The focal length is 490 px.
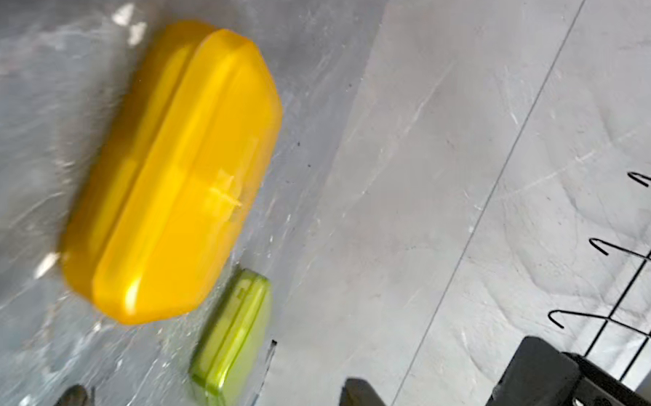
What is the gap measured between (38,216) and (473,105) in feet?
1.869

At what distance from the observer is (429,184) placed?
2.118ft

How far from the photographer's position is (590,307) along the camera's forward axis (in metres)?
0.650

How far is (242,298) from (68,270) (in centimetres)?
19.3

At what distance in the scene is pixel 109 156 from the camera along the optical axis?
0.102 meters

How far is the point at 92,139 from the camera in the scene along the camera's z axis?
3.83 inches

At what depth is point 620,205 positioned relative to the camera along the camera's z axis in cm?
60.5

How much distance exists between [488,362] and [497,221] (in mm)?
178

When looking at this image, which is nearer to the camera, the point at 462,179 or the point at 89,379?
the point at 89,379

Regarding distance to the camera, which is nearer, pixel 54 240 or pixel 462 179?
pixel 54 240

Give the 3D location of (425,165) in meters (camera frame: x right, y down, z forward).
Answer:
(0.114, -0.047, 0.639)

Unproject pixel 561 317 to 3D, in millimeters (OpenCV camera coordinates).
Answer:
(259, 118, 661)

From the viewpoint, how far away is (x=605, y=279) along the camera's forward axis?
25.01 inches

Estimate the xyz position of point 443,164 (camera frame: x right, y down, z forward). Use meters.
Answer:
(0.133, -0.048, 0.633)

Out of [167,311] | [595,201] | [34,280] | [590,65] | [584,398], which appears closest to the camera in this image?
[34,280]

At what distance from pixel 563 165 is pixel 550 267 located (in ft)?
0.376

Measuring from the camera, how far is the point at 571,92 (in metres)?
0.578

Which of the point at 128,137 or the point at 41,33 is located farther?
the point at 128,137

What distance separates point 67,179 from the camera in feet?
0.309

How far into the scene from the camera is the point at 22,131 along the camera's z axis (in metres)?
0.075

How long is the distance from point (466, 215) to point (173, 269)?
0.568 metres

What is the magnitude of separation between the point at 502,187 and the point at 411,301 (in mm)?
182

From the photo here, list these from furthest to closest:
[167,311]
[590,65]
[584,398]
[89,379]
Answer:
1. [590,65]
2. [584,398]
3. [89,379]
4. [167,311]
